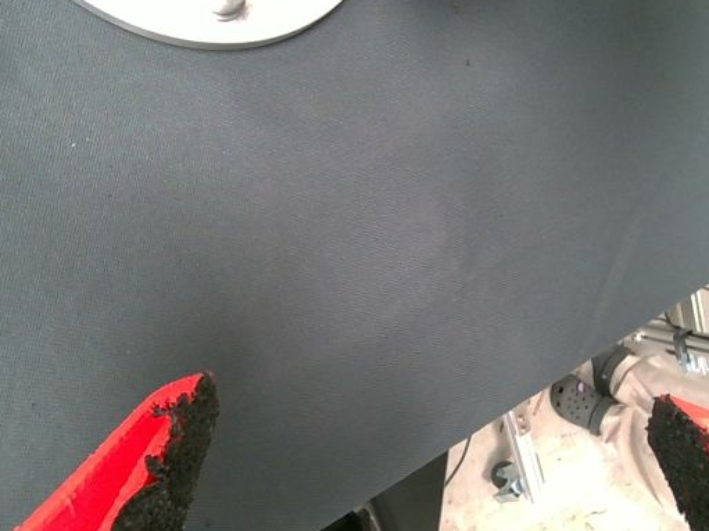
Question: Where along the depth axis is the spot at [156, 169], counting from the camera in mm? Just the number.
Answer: 169

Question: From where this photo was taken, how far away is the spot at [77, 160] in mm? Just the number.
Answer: 160

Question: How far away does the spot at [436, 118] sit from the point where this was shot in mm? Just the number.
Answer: 209

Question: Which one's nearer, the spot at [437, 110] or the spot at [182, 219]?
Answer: spot at [182, 219]

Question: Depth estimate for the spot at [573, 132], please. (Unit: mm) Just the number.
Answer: 238

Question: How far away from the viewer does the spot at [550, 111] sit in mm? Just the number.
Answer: 232

